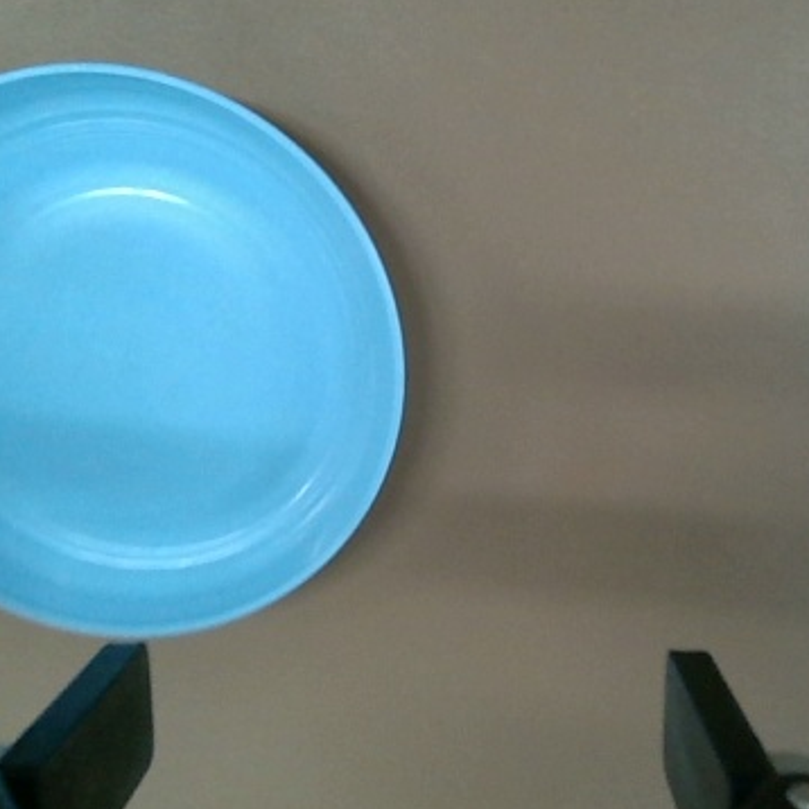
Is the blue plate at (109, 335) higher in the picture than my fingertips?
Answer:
yes
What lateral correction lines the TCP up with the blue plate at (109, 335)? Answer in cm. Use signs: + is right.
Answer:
-11.8
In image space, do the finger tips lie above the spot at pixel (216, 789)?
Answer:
yes
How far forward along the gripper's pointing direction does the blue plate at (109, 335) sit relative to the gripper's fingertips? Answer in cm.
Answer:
15.6
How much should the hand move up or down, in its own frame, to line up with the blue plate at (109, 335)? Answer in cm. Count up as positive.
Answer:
+4.8
